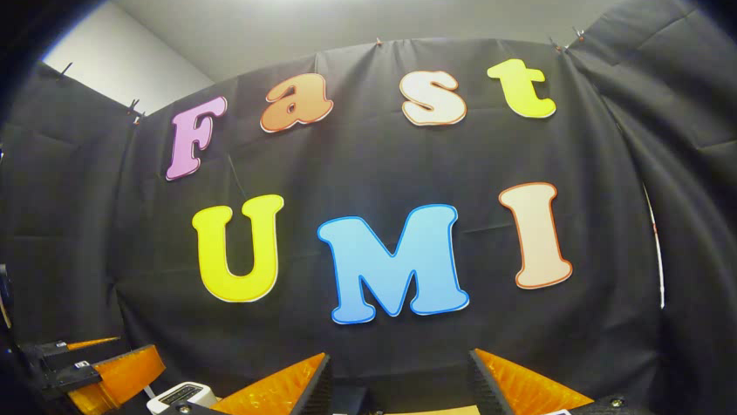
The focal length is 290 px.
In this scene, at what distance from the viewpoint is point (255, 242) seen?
684 millimetres

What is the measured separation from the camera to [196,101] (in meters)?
0.89

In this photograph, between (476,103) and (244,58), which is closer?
(476,103)

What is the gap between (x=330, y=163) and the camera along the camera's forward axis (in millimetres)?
712

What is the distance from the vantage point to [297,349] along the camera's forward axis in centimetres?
61.3

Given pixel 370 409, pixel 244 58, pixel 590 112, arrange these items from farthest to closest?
1. pixel 244 58
2. pixel 590 112
3. pixel 370 409

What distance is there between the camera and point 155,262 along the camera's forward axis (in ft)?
2.31

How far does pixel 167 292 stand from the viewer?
67.6cm

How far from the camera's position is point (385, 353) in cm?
58.4

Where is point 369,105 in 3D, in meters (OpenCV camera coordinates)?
(-0.002, -0.336, 0.757)

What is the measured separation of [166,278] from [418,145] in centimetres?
87.4

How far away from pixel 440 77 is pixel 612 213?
2.219 feet

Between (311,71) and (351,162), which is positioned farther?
(311,71)

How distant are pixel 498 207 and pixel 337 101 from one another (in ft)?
1.84

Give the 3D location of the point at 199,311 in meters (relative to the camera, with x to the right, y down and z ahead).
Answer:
(-0.508, 0.323, 0.658)

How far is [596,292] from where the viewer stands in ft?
1.68

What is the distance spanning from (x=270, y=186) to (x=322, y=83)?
16.28 inches

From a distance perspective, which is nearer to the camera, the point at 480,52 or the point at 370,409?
the point at 370,409

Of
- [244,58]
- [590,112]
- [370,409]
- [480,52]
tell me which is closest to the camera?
[370,409]

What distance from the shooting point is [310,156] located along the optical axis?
0.73 metres

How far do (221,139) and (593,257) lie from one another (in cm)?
115.8

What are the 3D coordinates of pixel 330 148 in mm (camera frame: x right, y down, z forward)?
(-103, -179, 726)

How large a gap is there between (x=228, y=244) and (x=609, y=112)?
4.049ft
